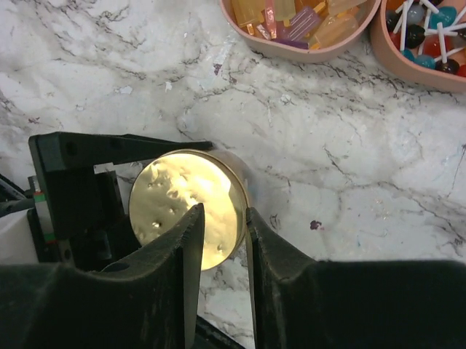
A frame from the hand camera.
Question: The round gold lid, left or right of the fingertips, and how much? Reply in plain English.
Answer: 2.7 cm left.

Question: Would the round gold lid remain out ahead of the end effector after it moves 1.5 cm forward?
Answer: Yes.

